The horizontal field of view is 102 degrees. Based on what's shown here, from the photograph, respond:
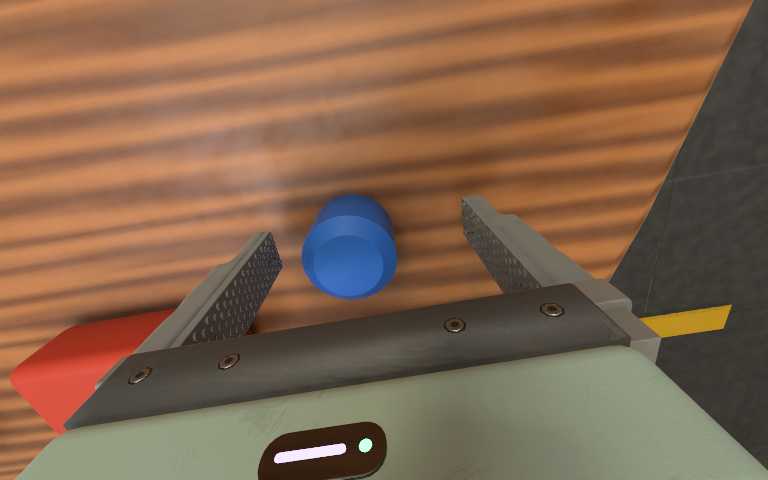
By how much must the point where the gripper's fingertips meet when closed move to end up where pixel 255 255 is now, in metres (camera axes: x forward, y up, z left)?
(-0.028, -0.012, 0.055)

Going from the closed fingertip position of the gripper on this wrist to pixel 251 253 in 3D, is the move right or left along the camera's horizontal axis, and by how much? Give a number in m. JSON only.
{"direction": "left", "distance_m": 0.057}

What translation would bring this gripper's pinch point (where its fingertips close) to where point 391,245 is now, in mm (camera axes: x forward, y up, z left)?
(-6, -7, -13)

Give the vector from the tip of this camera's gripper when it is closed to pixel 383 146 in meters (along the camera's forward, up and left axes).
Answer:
(0.012, 0.054, -0.009)

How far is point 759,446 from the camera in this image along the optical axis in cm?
161.7

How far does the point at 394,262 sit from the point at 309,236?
0.051 meters

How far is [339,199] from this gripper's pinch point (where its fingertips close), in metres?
0.034

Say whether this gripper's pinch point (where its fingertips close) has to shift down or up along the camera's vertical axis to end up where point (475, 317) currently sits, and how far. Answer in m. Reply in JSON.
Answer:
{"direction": "down", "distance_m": 0.021}

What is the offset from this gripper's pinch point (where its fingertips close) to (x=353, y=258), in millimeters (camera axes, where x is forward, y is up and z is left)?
(-10, -14, 8)

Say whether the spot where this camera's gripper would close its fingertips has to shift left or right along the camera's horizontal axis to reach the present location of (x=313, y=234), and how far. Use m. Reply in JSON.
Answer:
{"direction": "left", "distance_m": 0.030}

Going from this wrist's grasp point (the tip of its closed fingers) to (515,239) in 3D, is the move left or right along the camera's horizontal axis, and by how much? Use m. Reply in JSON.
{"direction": "right", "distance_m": 0.059}

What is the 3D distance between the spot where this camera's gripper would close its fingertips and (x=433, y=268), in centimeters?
7.2

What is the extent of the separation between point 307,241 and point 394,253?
50mm

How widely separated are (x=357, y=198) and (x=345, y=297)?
0.207 ft

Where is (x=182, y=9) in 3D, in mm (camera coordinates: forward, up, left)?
(166, 121, 106)

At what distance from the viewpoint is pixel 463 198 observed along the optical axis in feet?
0.574

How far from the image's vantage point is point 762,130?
958 millimetres

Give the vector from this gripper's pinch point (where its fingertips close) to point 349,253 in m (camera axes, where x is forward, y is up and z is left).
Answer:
(-0.012, -0.012, 0.010)

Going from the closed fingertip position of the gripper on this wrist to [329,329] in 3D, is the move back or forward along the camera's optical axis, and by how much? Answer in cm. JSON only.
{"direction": "back", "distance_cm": 11.2}

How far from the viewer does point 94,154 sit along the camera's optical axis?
0.640ft
